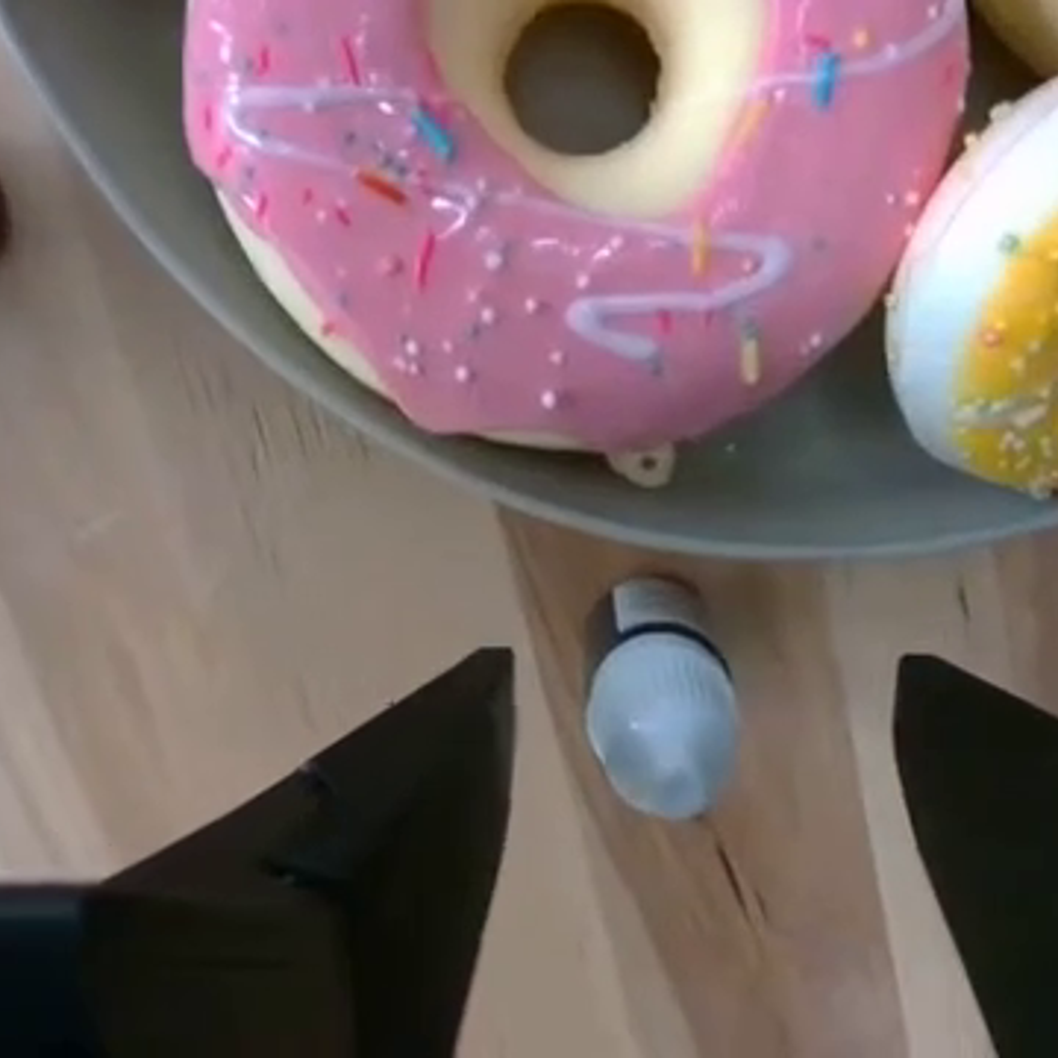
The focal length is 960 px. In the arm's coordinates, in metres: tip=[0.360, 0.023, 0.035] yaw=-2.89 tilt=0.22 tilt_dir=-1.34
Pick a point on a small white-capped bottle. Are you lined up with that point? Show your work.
Small white-capped bottle: pixel (659, 718)
Where the gripper would land: (724, 703)
Error right in the image ~ -0.007 m
Error up in the image ~ 0.000 m
Image right, in the arm's axes = (cos(yaw), sin(yaw)) = (cos(-2.89), sin(-2.89)) = (-0.969, -0.249)
Image up, in the arm's axes = (-sin(yaw), cos(yaw)) = (0.249, -0.969)
Move = error right * image right + error up * image up = -0.007 * (-0.969, -0.249) + 0.000 * (0.249, -0.969) = (0.007, 0.002) m
New position = tip + move = (0.360, 0.023) + (0.007, 0.002) = (0.367, 0.025) m
Distance to move = sqrt(0.007**2 + 0.002**2) = 0.007 m
Lined up (within 0.02 m)? 0.007 < 0.02, so yes
